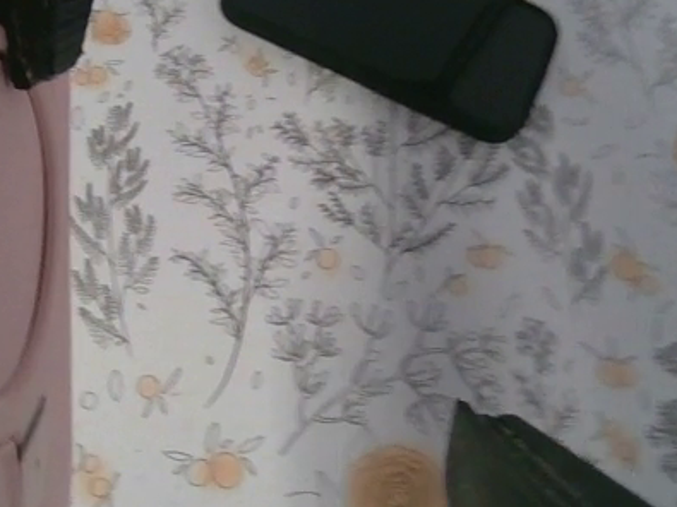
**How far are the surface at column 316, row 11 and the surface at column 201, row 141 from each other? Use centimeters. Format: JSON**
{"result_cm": 8.3}

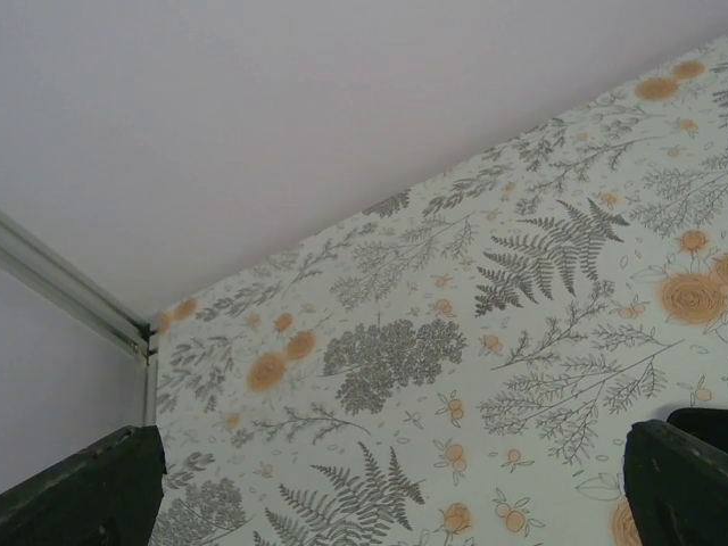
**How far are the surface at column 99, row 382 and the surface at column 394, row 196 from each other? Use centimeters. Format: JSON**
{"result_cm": 37.0}

